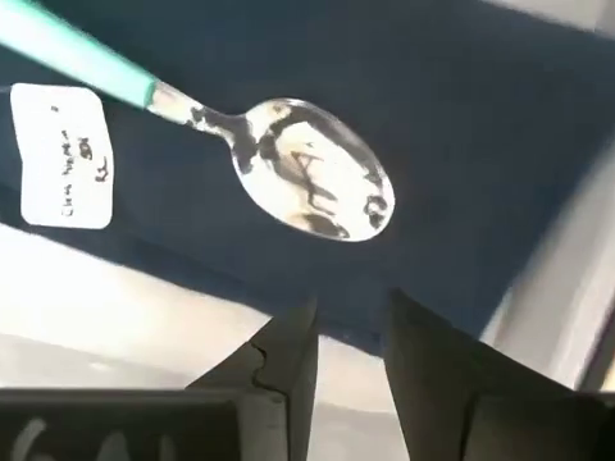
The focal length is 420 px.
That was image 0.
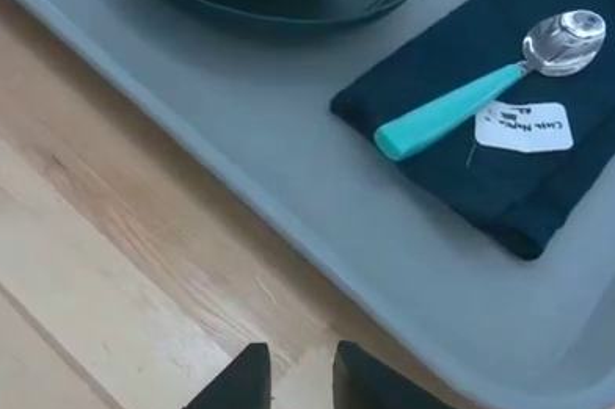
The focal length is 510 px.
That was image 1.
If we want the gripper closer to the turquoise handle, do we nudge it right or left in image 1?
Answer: right
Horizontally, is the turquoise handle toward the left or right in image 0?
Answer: left
